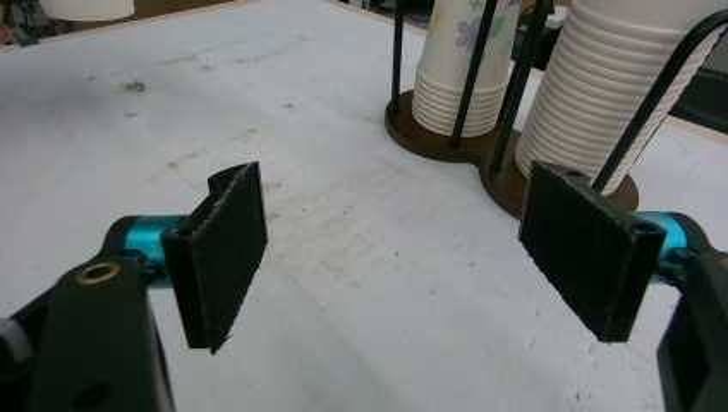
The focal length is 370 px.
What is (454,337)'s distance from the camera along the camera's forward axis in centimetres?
18.4

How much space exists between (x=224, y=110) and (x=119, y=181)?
0.365 feet

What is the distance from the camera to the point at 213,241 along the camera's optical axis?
8.0 cm

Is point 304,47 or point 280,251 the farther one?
point 304,47

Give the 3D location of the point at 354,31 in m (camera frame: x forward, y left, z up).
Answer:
(0.497, 0.011, 0.234)

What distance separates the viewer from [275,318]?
0.188m

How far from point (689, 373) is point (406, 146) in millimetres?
247

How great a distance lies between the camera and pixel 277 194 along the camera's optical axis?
255mm

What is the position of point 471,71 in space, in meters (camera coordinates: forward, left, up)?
(0.245, -0.072, 0.090)

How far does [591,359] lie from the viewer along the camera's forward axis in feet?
0.585

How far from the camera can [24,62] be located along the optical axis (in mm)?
391

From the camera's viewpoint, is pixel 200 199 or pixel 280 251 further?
pixel 200 199

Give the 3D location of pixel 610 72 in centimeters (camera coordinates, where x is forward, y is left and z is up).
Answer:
(19.0, -12.7, 6.9)

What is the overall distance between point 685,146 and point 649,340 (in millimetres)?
227

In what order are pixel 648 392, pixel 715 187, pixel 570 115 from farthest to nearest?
pixel 715 187 → pixel 570 115 → pixel 648 392

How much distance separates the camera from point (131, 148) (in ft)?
0.945

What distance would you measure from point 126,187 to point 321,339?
179 millimetres

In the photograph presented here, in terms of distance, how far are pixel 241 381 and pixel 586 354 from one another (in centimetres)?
16.4

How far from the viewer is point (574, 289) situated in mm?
89

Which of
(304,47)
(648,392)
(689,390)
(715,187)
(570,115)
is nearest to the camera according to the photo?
(689,390)

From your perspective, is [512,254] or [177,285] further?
[512,254]

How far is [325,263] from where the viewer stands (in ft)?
0.702

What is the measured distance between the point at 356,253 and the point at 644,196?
218mm
